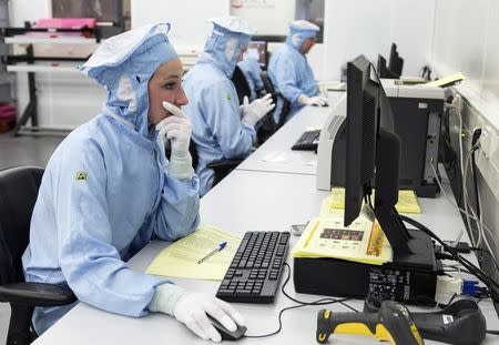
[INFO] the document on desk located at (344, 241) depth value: 2.19 m
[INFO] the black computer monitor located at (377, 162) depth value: 2.11 m
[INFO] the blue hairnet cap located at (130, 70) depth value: 2.32 m
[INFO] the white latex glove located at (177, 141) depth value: 2.44 m
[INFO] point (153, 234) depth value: 2.54 m
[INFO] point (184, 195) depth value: 2.49 m
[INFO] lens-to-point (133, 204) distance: 2.41 m
